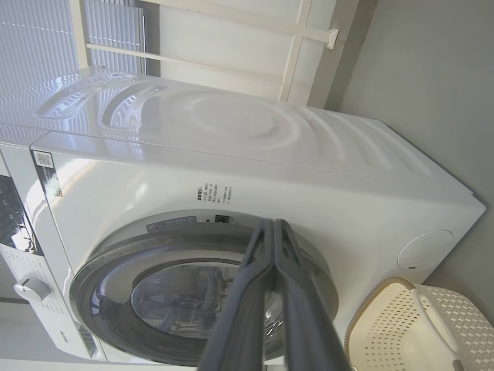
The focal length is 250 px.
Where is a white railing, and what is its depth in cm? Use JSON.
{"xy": [299, 26], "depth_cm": 89.0}
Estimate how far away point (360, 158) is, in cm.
44.4
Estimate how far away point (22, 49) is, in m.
0.874
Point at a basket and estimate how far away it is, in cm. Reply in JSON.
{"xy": [397, 340], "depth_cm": 54.7}
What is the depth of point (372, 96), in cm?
77.9
